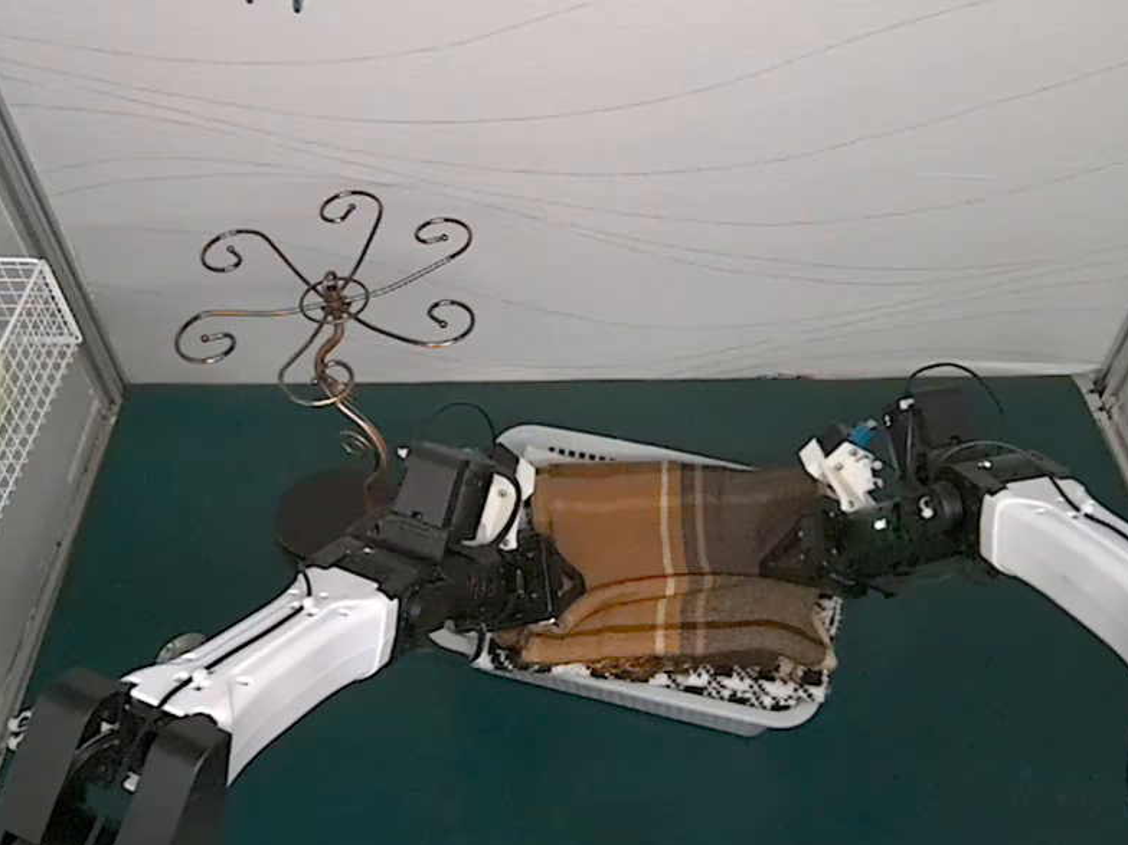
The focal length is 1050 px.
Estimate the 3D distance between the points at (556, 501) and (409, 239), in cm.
25.4
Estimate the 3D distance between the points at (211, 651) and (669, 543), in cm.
46.8
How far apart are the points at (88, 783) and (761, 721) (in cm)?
51.5
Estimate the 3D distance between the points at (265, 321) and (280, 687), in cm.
38.8
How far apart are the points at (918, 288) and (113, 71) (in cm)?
84.6
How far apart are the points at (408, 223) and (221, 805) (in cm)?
54.8
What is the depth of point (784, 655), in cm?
84.1
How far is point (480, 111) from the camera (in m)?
0.983
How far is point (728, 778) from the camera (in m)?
0.925
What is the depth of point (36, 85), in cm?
96.7
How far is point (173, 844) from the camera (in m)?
0.463
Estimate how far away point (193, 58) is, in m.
0.942
